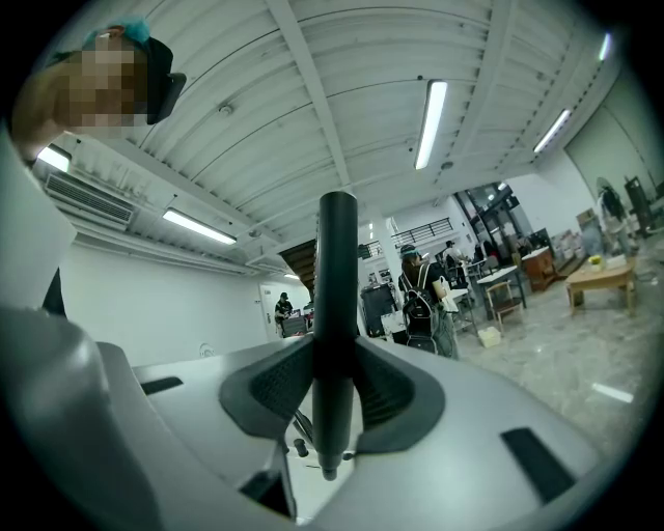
Depth to the point at [315, 146], please.
a) 1.51 meters
b) 11.21 meters
c) 2.94 meters
d) 5.74 meters
a
Work out which of the point at [279, 133] and the point at [277, 158] is closer to the camera.
a) the point at [277, 158]
b) the point at [279, 133]
b
please estimate depth for the point at [229, 157]
a) 0.44 meters
b) 0.89 meters
c) 0.63 meters
d) 1.27 meters
d
I'd like the distance from the camera to the point at [385, 245].
a) 2.66 meters
b) 5.61 meters
a
